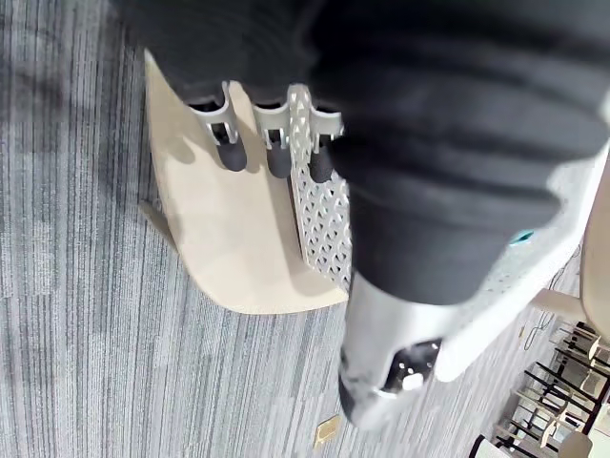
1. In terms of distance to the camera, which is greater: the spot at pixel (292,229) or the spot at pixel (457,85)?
spot at pixel (292,229)
